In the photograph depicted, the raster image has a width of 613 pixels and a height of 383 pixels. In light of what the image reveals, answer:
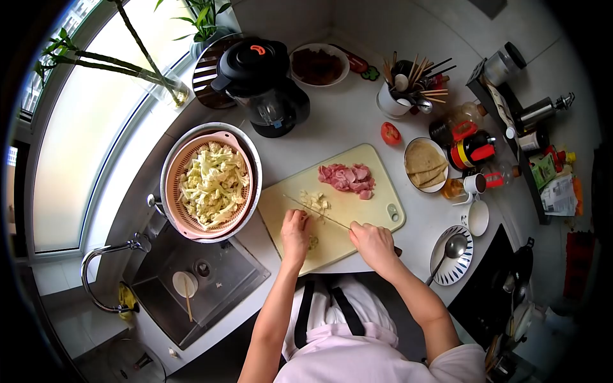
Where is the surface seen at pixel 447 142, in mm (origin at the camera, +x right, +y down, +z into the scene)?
(464, -166, 510)

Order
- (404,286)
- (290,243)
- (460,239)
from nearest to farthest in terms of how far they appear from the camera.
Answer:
(404,286) < (290,243) < (460,239)

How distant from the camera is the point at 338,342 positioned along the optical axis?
1.031ft

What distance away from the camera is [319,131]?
1.876ft

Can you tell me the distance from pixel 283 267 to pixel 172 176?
40.6 cm

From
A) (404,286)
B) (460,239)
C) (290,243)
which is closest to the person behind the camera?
(404,286)

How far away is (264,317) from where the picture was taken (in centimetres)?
36.9

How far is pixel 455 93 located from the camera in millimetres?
424

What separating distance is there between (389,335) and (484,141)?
615 mm

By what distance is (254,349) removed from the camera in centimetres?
29.9

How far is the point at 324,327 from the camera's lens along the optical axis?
396 millimetres

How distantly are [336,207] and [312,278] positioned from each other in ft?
0.928

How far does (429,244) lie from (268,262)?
0.543 m

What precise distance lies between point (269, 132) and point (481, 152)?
0.667 metres

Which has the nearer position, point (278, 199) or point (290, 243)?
point (290, 243)

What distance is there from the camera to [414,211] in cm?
56.6

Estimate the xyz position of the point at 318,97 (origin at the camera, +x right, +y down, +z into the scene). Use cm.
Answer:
(3.8, -30.5, 57.7)

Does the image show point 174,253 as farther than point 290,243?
Yes

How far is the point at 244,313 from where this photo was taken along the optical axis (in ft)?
1.757

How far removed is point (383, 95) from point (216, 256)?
88.8 cm

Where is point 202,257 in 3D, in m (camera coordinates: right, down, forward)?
(-0.473, 0.290, 0.768)

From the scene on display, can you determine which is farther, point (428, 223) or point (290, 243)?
point (428, 223)

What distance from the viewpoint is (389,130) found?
1.737 ft
